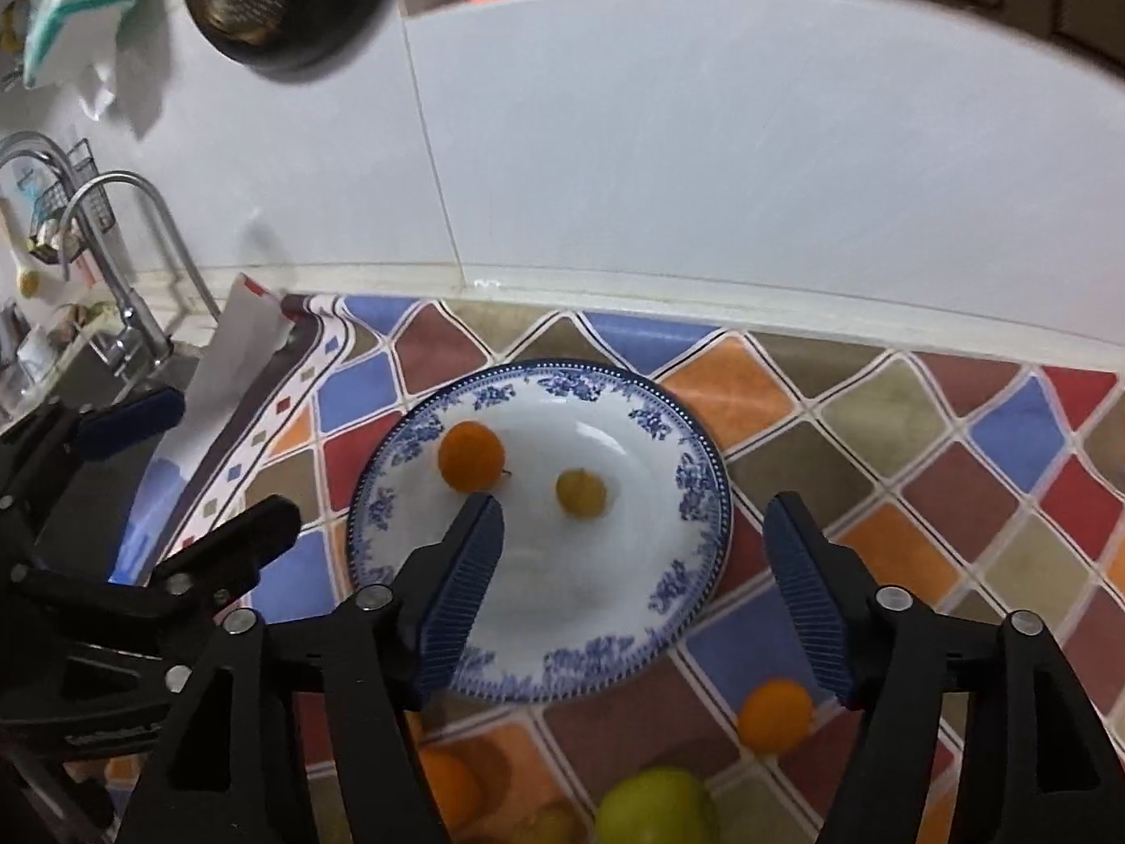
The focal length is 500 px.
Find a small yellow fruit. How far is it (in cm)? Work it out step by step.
Location: (583, 495)
Edge pixels: (556, 493), (606, 493)
Apparent size = 606 - 556 = 50 px
Real size ≈ 2.7 cm
Depth = focal length · real size / apparent size = 500 · 2.7 / 50 = 27.0 cm
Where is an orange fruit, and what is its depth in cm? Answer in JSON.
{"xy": [776, 717], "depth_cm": 15.9}
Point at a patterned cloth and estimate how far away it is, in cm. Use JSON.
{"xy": [977, 480], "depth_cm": 25.7}
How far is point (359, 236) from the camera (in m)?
0.352
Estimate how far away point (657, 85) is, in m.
0.236
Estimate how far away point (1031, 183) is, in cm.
20.9
